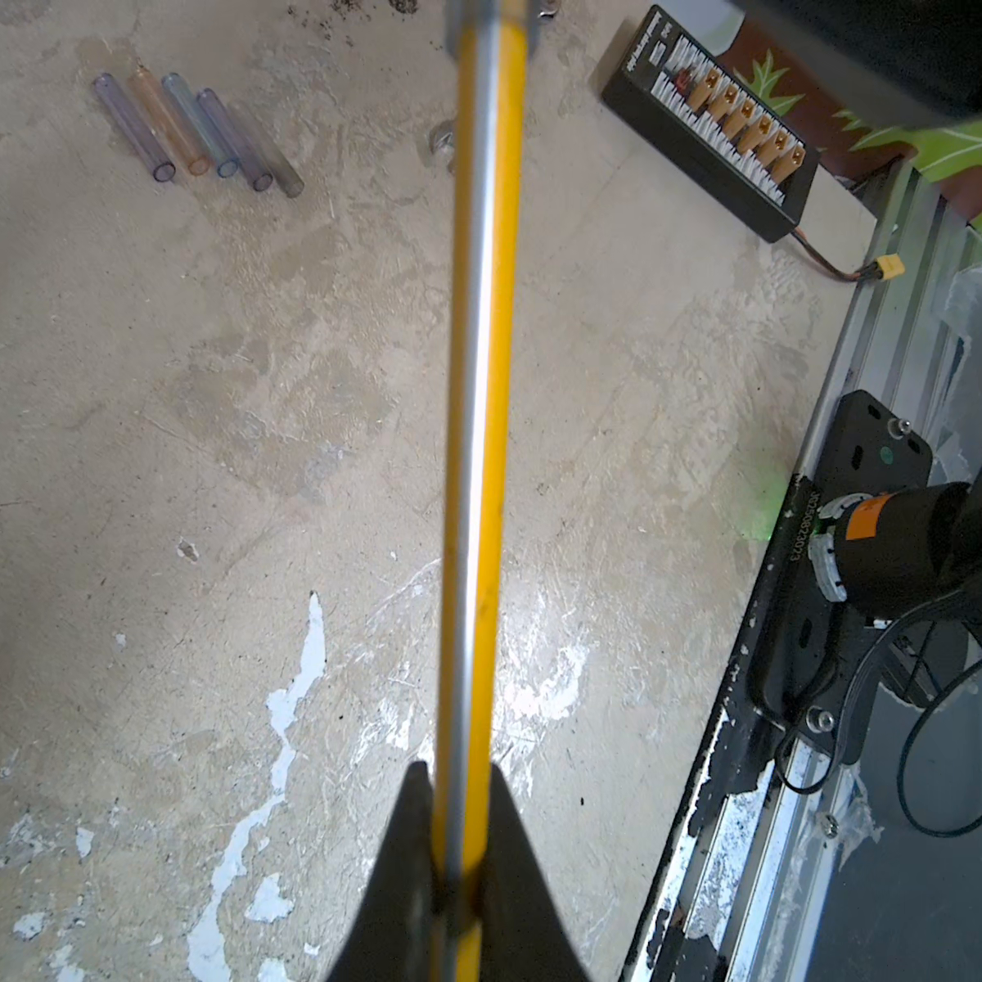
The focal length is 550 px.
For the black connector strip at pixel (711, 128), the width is 7cm.
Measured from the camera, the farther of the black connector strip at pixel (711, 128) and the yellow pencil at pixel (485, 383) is the black connector strip.
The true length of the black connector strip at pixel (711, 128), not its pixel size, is 14cm.
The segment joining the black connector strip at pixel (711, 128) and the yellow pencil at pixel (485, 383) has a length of 37cm.
